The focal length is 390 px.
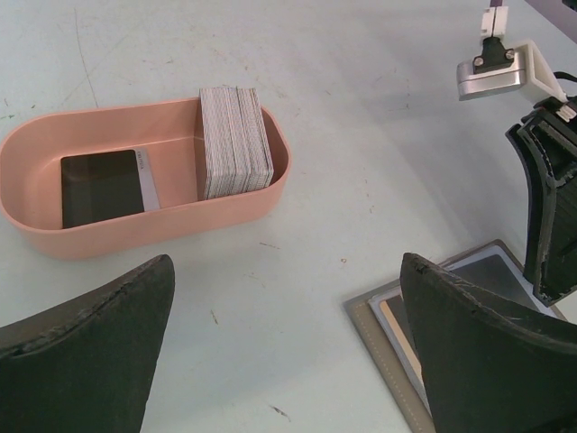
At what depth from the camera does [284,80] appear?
0.40 meters

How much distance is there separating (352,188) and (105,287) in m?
0.26

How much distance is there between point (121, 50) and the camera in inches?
15.10

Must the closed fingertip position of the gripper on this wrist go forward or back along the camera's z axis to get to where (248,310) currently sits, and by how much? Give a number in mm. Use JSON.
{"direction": "forward", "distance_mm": 111}

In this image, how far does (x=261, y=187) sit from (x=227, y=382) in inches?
4.95

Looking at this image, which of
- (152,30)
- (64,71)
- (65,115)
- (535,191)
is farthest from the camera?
(152,30)

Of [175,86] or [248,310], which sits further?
[175,86]

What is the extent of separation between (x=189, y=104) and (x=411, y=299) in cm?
23.7

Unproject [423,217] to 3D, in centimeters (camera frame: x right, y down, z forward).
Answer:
(11.6, 0.1, 33.2)

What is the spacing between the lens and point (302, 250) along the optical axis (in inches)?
11.57

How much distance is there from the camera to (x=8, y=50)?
0.36 m

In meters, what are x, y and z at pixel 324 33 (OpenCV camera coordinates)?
(0.043, -0.220, 0.465)

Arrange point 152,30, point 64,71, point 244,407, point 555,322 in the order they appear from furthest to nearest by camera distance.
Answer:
1. point 152,30
2. point 64,71
3. point 244,407
4. point 555,322

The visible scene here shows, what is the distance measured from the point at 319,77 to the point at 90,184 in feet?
0.84

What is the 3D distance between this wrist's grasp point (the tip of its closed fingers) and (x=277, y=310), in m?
0.12

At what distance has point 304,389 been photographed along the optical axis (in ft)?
0.78

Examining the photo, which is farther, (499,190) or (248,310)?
(499,190)

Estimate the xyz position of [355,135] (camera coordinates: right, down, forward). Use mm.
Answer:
(65, -78, 375)

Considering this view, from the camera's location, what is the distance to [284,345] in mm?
252

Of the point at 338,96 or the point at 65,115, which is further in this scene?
the point at 338,96

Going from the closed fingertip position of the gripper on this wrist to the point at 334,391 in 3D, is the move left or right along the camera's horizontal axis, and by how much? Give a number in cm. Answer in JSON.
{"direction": "right", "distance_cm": 3.0}

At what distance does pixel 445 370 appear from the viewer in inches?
4.21

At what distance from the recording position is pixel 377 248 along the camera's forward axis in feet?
1.00

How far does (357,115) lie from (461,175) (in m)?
0.12

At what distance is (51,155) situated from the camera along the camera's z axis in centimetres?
29.0

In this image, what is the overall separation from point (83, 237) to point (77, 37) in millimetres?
255

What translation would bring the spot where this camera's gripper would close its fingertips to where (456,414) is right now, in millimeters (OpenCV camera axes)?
(45, 34, -49)
